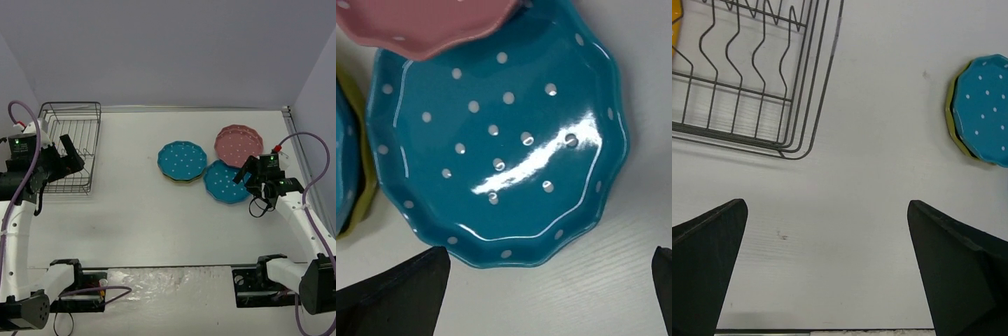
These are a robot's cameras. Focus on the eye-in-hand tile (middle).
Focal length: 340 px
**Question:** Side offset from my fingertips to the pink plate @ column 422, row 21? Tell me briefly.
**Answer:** Roughly 8 cm left.

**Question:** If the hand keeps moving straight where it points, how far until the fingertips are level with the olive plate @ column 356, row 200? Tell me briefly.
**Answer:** About 10 cm along the axis.

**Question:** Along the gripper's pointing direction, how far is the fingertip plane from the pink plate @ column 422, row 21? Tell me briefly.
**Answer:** 14 cm in the pointing direction.

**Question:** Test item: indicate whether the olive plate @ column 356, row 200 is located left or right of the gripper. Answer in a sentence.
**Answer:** That's left.

